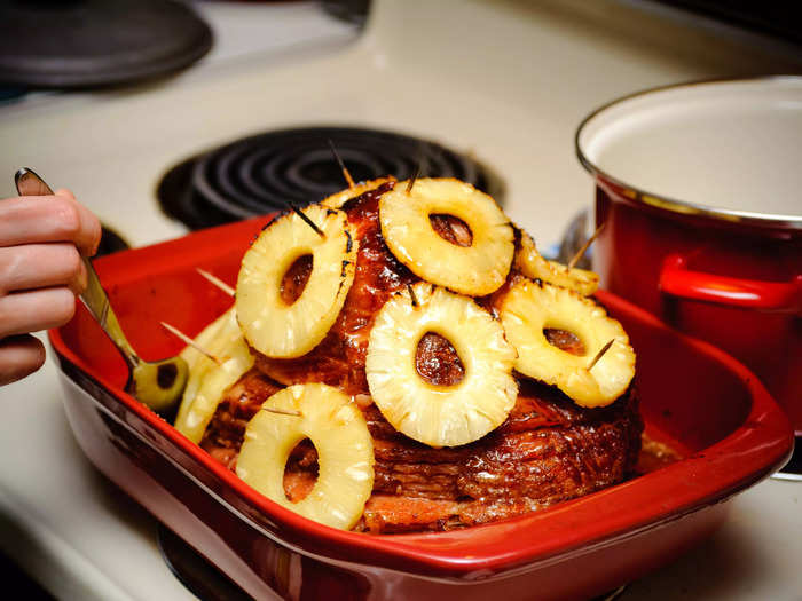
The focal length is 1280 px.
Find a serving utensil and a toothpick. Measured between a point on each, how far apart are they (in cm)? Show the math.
Serving utensil: pixel (94, 297), depth ≈ 70.2 cm
Toothpick: pixel (190, 341), depth ≈ 73.2 cm
Offset in the image plane ≈ 5.4 cm
Depth offset = 73.2 - 70.2 = 3.0 cm
Distance = sqrt(offset in the image plane^2 + depth offset^2) = sqrt(5.4^2 + 3.0^2) = 6.2 cm
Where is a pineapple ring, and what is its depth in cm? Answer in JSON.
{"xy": [430, 398], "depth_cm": 64.9}
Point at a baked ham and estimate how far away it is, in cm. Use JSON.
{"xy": [421, 471], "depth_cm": 66.9}
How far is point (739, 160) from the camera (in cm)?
91.4
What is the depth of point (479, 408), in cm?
64.9
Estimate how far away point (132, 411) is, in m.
0.645
